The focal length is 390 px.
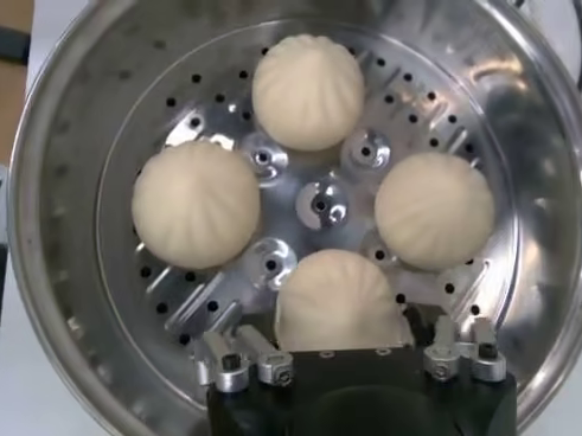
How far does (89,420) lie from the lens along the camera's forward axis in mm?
370

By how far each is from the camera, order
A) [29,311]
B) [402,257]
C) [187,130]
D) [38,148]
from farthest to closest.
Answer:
[187,130] → [402,257] → [38,148] → [29,311]

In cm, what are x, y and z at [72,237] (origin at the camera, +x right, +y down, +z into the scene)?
(-11.7, 1.1, 22.1)

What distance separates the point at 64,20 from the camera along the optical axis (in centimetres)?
44.8

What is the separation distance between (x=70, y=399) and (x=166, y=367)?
0.211m

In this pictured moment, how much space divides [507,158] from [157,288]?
244 mm

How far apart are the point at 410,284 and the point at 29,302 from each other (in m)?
0.206

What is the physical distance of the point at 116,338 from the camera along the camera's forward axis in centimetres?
22.0

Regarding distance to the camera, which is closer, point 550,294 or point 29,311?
point 29,311

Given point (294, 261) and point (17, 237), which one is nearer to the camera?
point (17, 237)

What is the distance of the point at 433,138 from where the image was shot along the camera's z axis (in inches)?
10.87

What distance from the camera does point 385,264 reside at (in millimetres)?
257

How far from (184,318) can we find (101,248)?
6.4cm

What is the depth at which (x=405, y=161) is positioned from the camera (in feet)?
0.804

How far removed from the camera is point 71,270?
0.694 ft

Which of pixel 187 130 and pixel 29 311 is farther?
pixel 187 130

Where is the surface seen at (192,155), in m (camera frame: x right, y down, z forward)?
(-0.055, -0.035, 0.226)

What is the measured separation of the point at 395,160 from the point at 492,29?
0.099 meters

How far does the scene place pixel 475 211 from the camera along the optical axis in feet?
0.739

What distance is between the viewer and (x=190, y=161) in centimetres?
22.4

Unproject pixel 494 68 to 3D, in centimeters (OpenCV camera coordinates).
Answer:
(13.2, -9.7, 24.4)

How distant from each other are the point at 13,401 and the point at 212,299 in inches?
10.18

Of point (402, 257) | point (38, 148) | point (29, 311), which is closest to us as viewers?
point (29, 311)
